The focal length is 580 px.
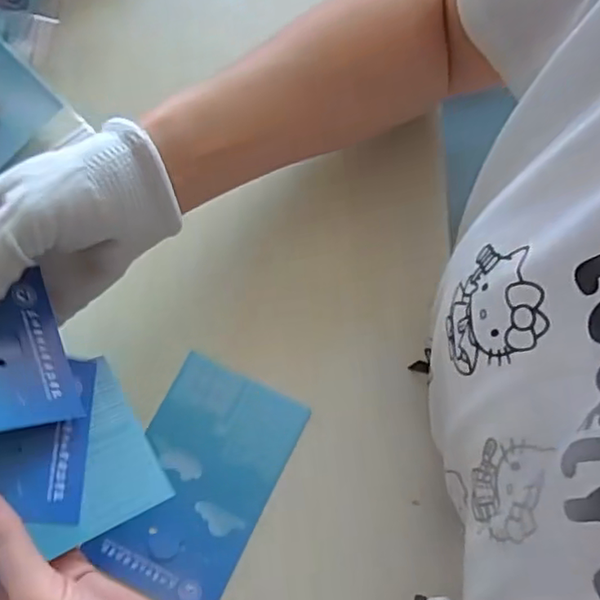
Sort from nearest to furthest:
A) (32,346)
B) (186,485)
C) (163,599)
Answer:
(32,346), (163,599), (186,485)

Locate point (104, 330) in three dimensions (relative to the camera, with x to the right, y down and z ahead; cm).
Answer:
(-11.2, 1.7, 31.9)

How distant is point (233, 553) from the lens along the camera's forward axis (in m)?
0.294

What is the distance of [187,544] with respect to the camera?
11.51 inches

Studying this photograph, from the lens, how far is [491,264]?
0.266 meters

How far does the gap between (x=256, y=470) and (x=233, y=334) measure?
8.3cm

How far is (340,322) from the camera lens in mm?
359

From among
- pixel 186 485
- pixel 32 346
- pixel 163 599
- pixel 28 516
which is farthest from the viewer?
pixel 186 485

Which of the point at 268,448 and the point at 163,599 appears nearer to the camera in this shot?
the point at 163,599

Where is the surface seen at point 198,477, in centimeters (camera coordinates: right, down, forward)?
(-5.7, 10.0, 30.9)

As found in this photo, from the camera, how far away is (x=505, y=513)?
0.234 metres

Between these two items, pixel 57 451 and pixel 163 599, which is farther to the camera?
pixel 163 599

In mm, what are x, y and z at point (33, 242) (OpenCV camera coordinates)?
(-113, -24, 238)

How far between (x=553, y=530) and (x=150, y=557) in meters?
0.191

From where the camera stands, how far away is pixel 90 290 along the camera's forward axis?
0.939 feet

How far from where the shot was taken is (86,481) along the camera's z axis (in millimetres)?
247

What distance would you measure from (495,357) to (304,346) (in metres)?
0.125

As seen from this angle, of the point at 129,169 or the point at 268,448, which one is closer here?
the point at 129,169

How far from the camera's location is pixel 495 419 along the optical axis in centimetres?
25.7

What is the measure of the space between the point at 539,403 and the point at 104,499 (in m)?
0.188

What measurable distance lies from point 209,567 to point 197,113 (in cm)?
22.9

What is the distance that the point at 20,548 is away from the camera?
20.5cm

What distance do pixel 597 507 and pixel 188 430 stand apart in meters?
0.199
